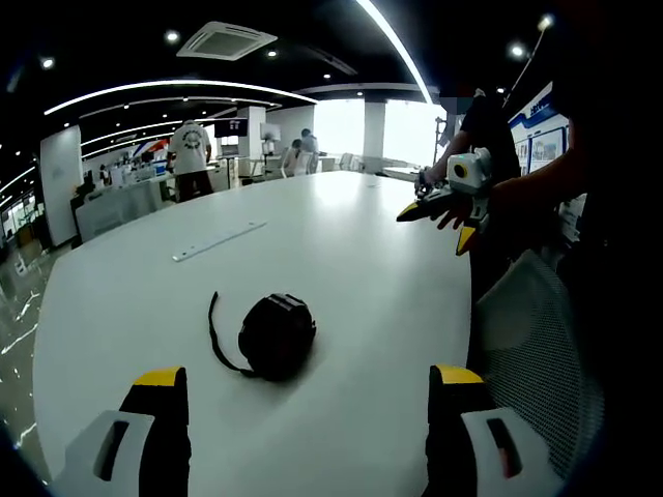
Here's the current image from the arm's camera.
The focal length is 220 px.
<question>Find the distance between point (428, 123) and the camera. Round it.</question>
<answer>Around 417 cm.</answer>
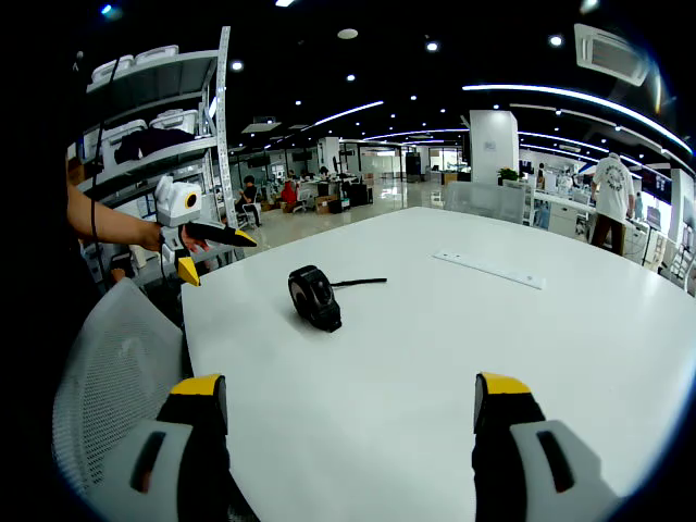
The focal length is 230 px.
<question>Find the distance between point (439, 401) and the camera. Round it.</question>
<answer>Around 21 cm.</answer>
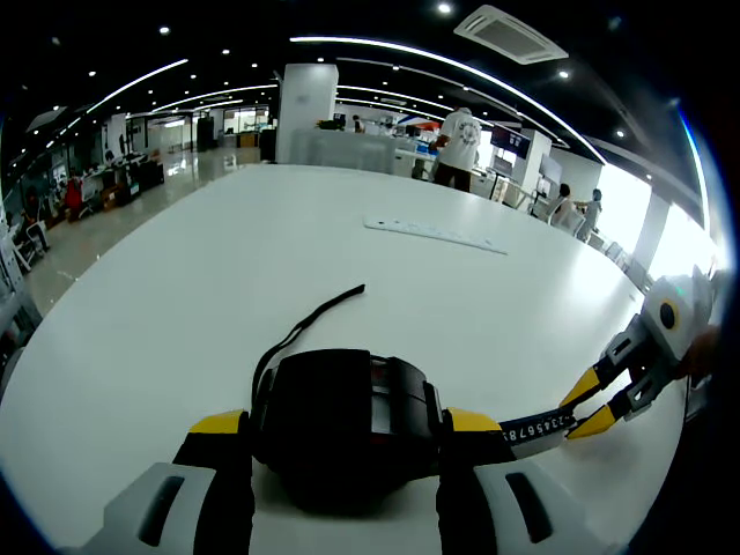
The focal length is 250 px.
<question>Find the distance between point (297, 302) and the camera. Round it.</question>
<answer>Around 23 cm.</answer>
